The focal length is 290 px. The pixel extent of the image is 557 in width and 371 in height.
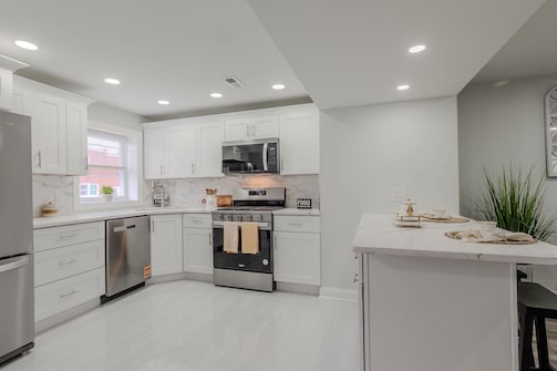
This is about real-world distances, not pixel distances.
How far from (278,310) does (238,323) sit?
47 cm

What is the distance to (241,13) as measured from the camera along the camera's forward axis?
1955 millimetres

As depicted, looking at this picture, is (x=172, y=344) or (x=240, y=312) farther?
(x=240, y=312)

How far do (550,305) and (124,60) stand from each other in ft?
10.9

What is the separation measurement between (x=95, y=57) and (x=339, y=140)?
2.48 metres

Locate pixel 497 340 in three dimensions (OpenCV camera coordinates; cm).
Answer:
(92, 66, 131)

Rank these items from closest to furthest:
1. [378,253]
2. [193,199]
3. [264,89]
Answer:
1. [378,253]
2. [264,89]
3. [193,199]

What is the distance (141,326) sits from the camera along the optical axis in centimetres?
253

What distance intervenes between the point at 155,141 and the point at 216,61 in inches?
87.9

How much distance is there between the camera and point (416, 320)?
1.40 meters

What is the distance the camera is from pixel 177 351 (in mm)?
2142

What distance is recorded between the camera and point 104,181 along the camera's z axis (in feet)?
13.0

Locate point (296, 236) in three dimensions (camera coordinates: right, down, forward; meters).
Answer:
(0.19, 0.58, 3.40)

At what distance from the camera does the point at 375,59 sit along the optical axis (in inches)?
80.7

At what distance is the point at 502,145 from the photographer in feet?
11.1

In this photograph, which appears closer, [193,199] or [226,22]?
[226,22]

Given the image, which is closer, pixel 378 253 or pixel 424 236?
pixel 378 253

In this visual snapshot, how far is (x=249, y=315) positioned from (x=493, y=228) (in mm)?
2074

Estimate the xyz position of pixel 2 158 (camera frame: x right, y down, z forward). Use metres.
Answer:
(-1.93, -0.19, 1.95)

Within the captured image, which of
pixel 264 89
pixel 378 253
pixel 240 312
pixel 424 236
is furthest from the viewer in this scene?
pixel 264 89

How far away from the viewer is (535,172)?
331 cm

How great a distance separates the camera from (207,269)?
3.77 metres

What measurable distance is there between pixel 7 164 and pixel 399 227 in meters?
2.75
